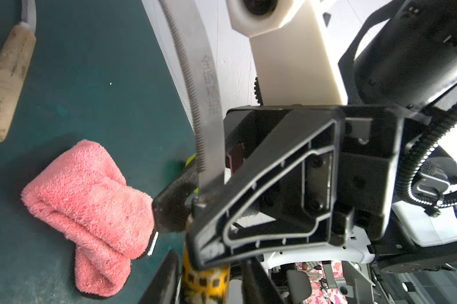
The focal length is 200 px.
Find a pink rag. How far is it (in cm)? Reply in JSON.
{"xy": [80, 196], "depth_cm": 18.2}
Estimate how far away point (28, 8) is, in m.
0.23
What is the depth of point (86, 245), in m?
0.20
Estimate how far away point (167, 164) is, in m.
0.43
